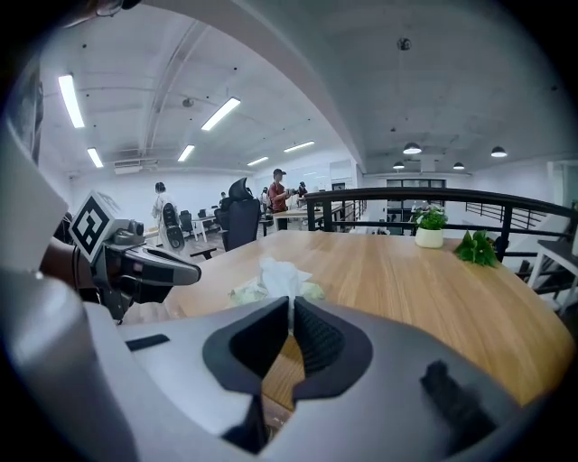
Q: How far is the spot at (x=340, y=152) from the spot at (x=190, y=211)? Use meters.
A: Going straight from the spot at (x=340, y=152) to the spot at (x=190, y=211) covers 6.30 metres.
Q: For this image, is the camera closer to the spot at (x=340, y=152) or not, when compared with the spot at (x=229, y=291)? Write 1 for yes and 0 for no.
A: 0
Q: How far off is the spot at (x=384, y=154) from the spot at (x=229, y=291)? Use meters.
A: Measured point to point, the spot at (x=229, y=291) and the spot at (x=384, y=154) are 6.57 metres apart.
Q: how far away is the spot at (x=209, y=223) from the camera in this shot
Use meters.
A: The distance between the lens and the spot at (x=209, y=223) is 5.24 metres.
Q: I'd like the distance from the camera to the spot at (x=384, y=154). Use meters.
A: Judging by eye, the spot at (x=384, y=154) is 4.49 metres from the camera.
